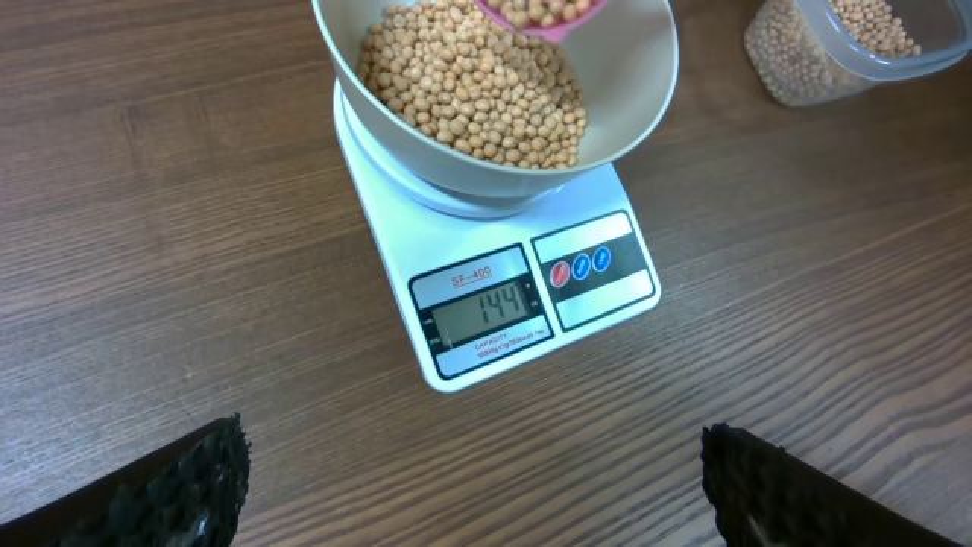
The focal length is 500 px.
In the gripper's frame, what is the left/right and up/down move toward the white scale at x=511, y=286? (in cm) right: 1.3 cm, down: 5.1 cm
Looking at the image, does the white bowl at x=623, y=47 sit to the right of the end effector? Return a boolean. true
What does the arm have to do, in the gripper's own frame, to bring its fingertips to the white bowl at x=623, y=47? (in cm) right: 7.3 cm, up: 6.6 cm, forward: 21.7 cm
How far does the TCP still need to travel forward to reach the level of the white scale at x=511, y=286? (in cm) 16.7 cm
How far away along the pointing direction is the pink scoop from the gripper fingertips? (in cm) 17.0 cm
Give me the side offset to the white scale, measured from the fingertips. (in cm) right: 1.3 cm
